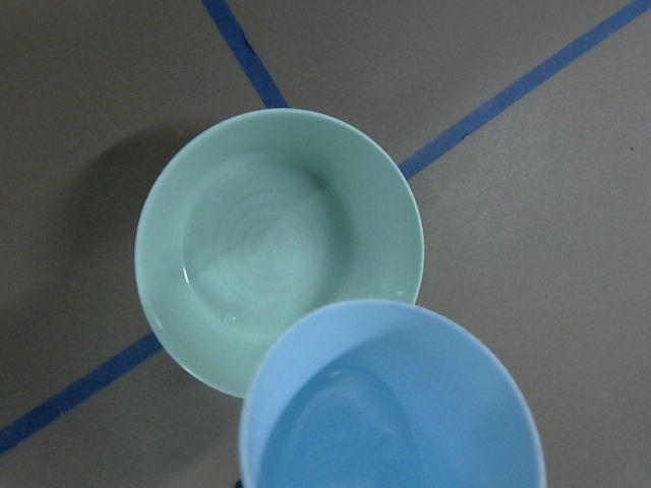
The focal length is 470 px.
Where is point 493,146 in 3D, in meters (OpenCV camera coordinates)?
(0.093, -0.053, 0.261)

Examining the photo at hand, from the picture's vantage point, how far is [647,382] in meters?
0.31

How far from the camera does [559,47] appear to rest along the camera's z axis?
10.57 inches

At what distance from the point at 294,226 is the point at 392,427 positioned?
0.10 metres

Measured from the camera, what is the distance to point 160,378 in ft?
0.72

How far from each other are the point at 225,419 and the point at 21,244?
12.1 cm

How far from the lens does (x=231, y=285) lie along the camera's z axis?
8.59 inches

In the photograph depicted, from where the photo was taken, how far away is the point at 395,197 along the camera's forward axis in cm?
20.7

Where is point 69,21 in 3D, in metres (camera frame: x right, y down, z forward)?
(-0.108, -0.093, 0.197)

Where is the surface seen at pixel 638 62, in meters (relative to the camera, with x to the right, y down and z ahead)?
(0.191, -0.110, 0.286)

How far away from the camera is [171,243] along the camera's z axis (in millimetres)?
200

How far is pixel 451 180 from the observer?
254 millimetres

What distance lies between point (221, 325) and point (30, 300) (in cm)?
8.1

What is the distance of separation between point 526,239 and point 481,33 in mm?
117

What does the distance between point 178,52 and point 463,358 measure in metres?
0.17

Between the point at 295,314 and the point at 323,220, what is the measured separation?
48 millimetres

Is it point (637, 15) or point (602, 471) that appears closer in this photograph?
point (637, 15)

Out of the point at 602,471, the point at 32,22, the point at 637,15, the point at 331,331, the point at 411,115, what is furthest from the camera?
the point at 602,471

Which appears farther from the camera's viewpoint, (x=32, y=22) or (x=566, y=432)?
(x=566, y=432)

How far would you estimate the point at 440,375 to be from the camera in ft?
0.48

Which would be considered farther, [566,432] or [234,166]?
[566,432]

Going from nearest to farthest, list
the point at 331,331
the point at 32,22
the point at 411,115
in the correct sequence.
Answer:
1. the point at 331,331
2. the point at 32,22
3. the point at 411,115

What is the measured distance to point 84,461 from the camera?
0.694ft
